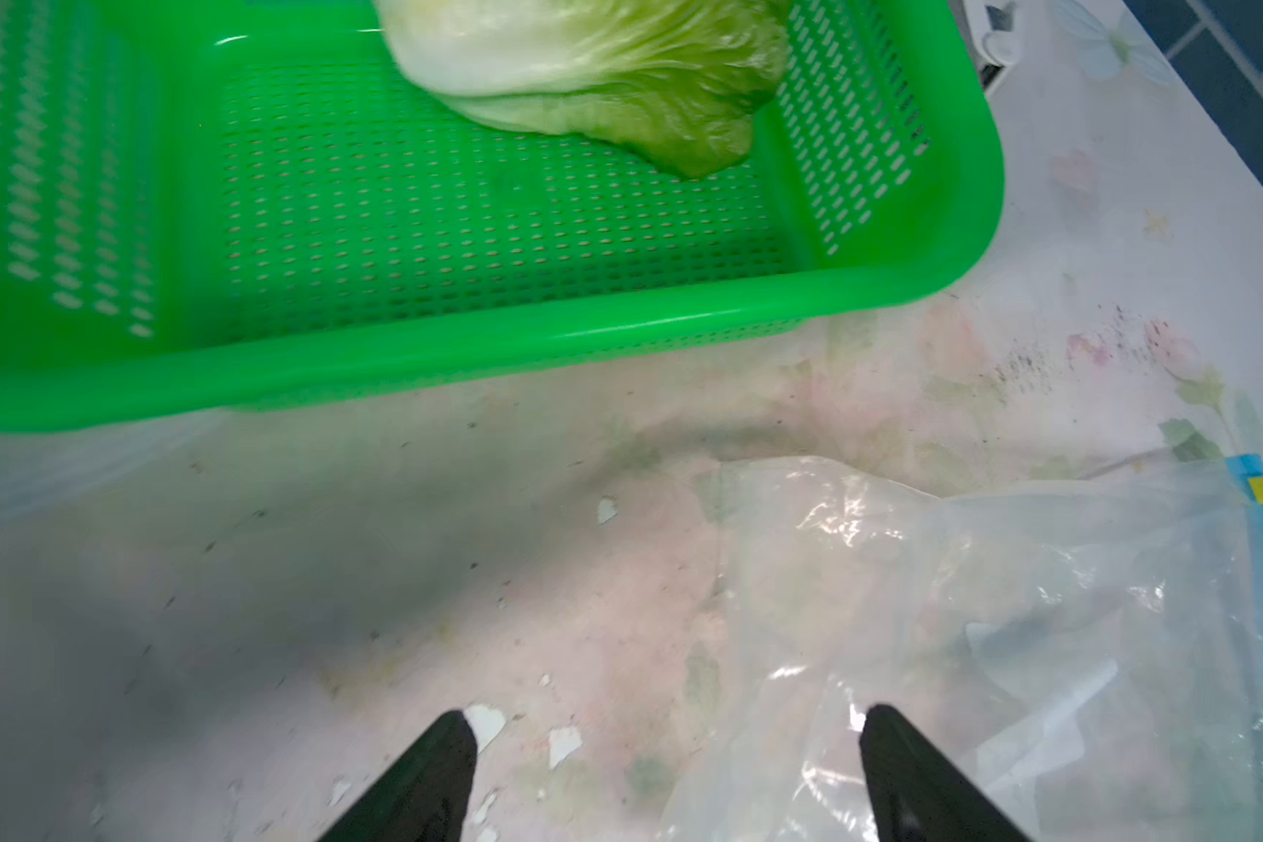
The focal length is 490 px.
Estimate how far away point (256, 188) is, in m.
0.233
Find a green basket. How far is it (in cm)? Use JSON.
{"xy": [258, 232], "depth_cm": 22.8}
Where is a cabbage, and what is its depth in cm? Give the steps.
Position in the image: (640, 59)
Endpoints: (404, 74), (782, 74)
Apparent size = 782 - 404 = 378 px
True size: about 16.4 cm
Depth = focal length * true size / apparent size = 490 * 16.4 / 378 = 21.3 cm
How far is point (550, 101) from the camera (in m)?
0.220
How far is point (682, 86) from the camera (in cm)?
21.6
